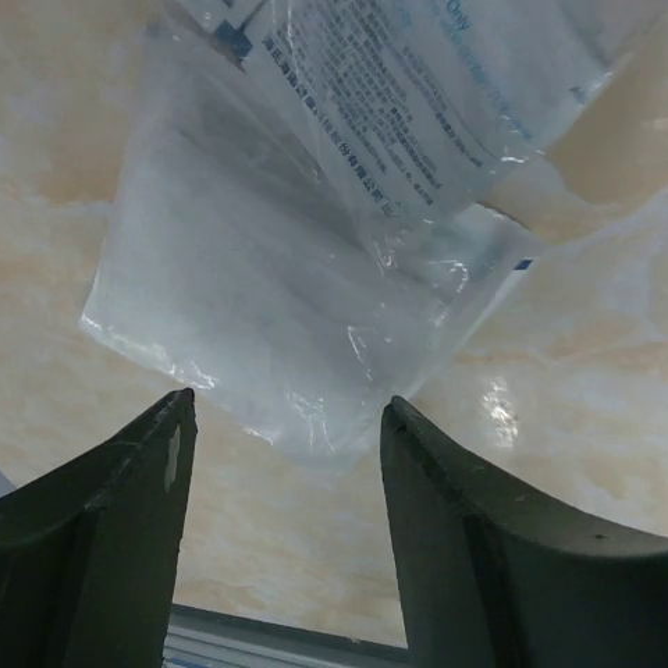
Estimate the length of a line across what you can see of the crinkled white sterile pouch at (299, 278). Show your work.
Physical span: about 9.5 cm
Edge pixels: (121, 176), (442, 361)
Span in pixels = sqrt((442 - 121)^2 + (361 - 176)^2) = 370 px
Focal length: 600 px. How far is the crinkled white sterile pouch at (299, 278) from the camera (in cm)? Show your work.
Distance from the camera = focal length * physical span / span in pixels = 600 * 9.5 / 370 = 15.4 cm
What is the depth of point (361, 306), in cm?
15.0
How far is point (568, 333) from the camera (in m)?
0.137
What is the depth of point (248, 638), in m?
0.379
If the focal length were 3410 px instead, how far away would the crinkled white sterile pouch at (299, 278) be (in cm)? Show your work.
Distance from the camera = focal length * physical span / span in pixels = 3410 * 9.5 / 370 = 87.6 cm
